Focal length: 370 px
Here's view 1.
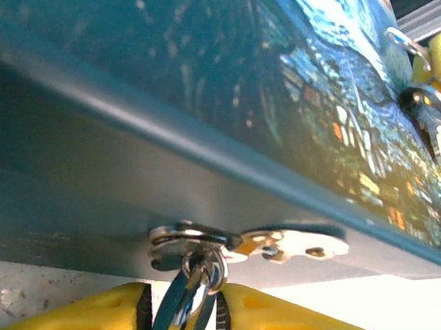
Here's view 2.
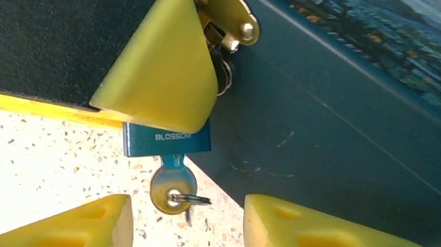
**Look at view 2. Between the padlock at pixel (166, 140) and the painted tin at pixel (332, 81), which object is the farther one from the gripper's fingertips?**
painted tin

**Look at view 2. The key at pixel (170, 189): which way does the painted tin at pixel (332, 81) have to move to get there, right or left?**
left

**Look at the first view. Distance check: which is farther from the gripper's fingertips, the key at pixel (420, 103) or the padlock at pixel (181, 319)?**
key

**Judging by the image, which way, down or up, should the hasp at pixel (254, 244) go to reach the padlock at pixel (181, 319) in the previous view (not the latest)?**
down

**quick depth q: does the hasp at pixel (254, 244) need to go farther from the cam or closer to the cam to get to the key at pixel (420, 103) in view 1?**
farther

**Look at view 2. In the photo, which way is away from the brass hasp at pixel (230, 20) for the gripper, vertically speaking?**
down

